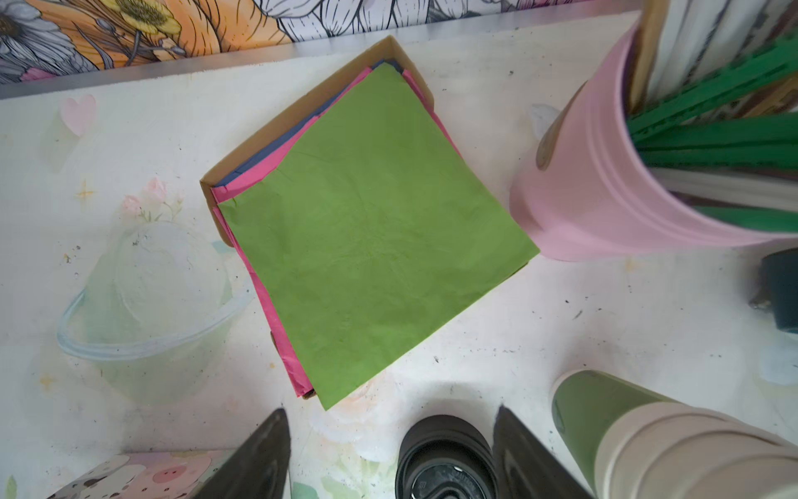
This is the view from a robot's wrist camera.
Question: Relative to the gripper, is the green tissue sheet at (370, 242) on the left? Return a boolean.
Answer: True

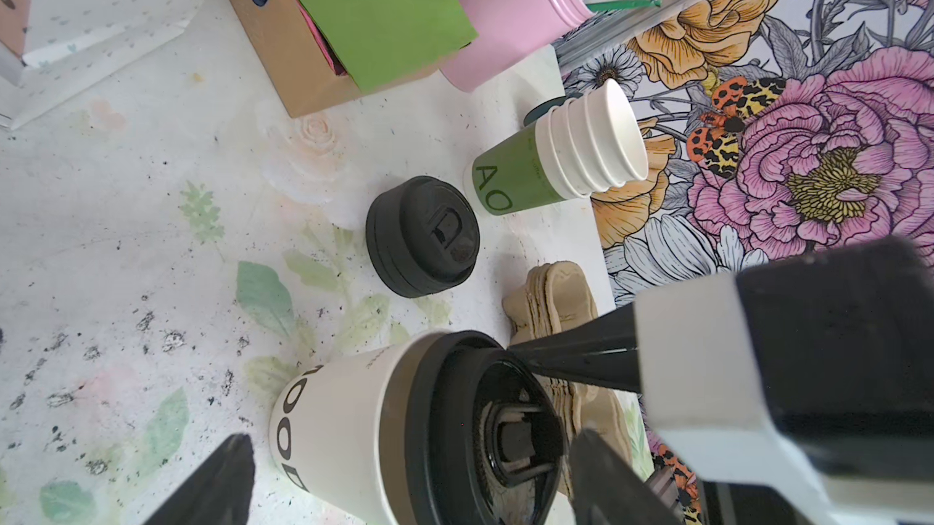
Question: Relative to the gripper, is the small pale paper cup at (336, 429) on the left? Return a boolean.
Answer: True

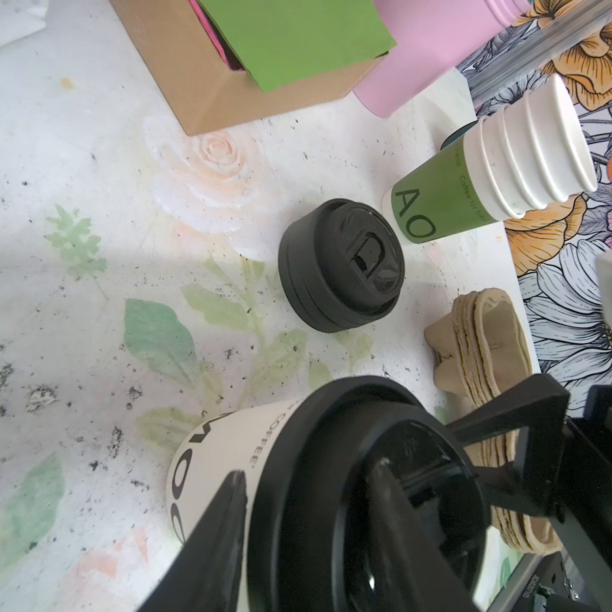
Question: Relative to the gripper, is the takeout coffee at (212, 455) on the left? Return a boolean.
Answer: True

